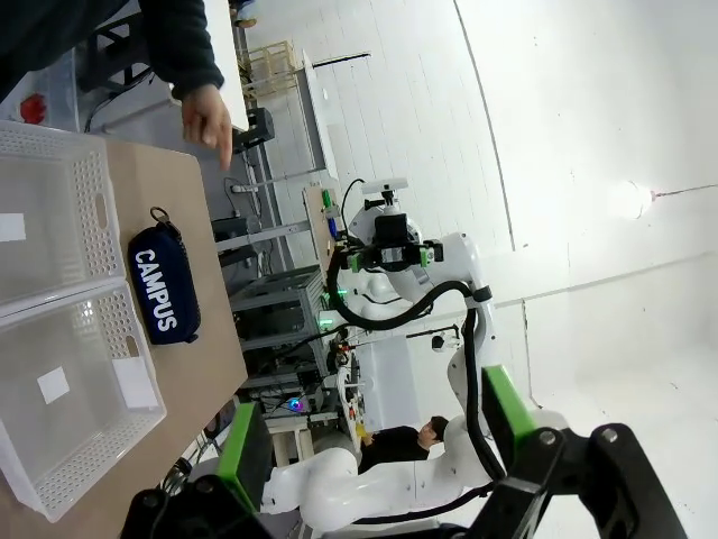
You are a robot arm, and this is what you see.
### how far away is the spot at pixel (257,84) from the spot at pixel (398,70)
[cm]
140

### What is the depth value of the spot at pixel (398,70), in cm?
354

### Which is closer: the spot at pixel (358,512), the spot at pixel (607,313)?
spot at pixel (358,512)

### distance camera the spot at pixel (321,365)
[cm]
248

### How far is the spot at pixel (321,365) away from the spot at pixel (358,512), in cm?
174

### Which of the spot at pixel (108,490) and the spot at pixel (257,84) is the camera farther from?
spot at pixel (257,84)

